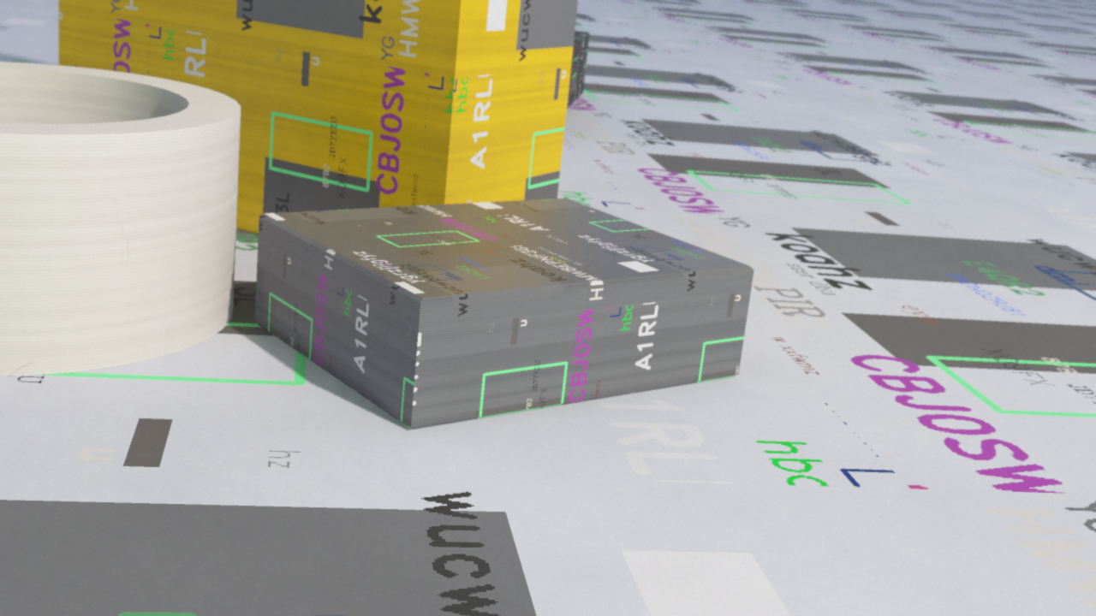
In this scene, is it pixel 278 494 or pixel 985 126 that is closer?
pixel 278 494

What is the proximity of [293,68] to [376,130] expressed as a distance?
32 mm

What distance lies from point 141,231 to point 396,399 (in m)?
0.063

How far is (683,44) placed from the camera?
3.815 ft

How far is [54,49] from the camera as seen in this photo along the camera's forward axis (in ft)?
2.405

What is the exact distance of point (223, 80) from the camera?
0.388m

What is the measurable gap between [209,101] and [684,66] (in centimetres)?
70.8

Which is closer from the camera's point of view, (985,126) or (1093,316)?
(1093,316)

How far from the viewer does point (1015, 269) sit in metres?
0.450

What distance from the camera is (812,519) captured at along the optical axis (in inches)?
9.46

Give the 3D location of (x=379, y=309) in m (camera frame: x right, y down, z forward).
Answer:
(-0.033, 0.000, 0.266)

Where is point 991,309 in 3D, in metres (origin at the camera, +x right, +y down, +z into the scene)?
(0.129, 0.000, 0.397)

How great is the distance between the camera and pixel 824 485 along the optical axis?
0.839ft

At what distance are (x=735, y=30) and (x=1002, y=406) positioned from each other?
1.130m

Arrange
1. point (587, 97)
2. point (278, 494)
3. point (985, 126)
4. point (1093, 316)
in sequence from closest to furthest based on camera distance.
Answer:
point (278, 494), point (1093, 316), point (587, 97), point (985, 126)

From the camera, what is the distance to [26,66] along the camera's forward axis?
33.8 cm

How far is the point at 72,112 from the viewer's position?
13.27 inches

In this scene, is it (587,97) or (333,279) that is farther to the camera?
(587,97)

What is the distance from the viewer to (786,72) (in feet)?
3.352

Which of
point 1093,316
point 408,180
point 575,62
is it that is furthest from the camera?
point 575,62

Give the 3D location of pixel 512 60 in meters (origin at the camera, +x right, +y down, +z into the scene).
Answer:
(-0.010, -0.068, 0.372)

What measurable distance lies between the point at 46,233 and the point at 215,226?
0.041m

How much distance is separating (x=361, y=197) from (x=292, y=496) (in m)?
0.157
